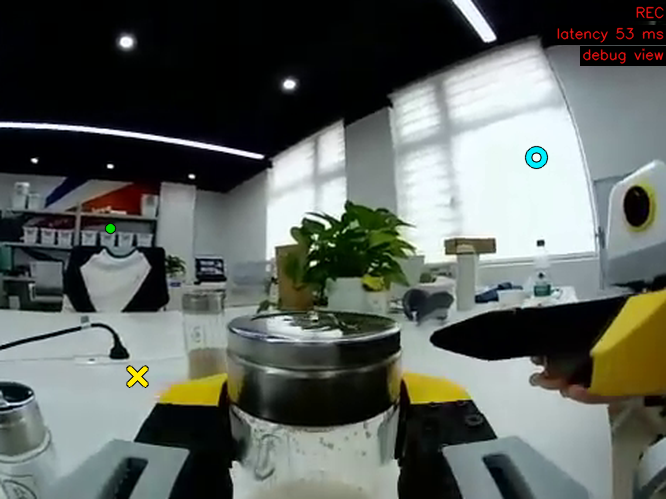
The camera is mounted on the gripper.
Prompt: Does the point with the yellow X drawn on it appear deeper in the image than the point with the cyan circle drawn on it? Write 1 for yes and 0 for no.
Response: 0

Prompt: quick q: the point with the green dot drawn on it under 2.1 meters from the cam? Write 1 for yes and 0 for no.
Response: 0

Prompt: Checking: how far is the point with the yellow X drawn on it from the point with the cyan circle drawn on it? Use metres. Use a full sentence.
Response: The point with the yellow X drawn on it and the point with the cyan circle drawn on it sit about 2.49 meters from each other.

